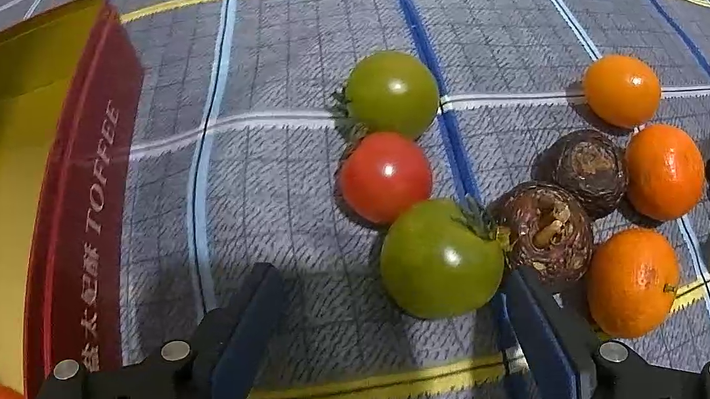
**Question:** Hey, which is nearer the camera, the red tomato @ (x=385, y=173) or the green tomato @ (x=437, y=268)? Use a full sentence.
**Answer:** Comparing the red tomato @ (x=385, y=173) with the green tomato @ (x=437, y=268), the nearer to the camera is the green tomato.

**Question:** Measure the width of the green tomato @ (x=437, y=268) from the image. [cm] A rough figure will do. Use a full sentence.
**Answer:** To fit around the green tomato @ (x=437, y=268), the fingers should spread 4 cm.

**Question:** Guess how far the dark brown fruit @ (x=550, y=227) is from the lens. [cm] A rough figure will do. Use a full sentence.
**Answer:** In this image, the depth of the dark brown fruit @ (x=550, y=227) is roughly 12 cm.

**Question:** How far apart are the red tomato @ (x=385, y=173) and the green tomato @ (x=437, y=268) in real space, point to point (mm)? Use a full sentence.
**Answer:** From the red tomato @ (x=385, y=173) to the green tomato @ (x=437, y=268) it is 36 mm.

